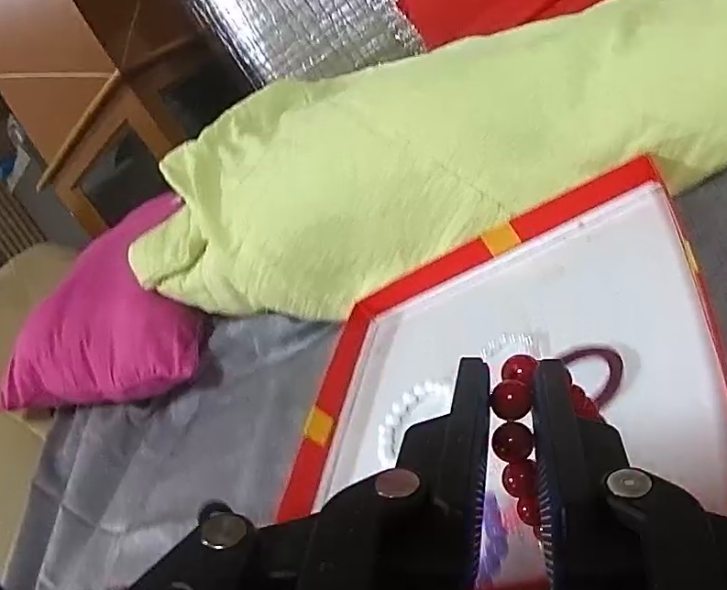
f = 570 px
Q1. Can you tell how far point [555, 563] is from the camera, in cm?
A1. 7.2 centimeters from the camera.

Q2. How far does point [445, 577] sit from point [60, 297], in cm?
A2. They're about 83.5 centimeters apart.

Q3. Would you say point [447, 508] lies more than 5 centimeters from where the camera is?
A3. Yep

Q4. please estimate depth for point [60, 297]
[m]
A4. Roughly 0.761 meters.

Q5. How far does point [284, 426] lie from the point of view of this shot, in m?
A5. Depth: 0.474 meters.

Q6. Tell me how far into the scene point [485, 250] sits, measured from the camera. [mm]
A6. Roughly 410 millimeters from the viewpoint.

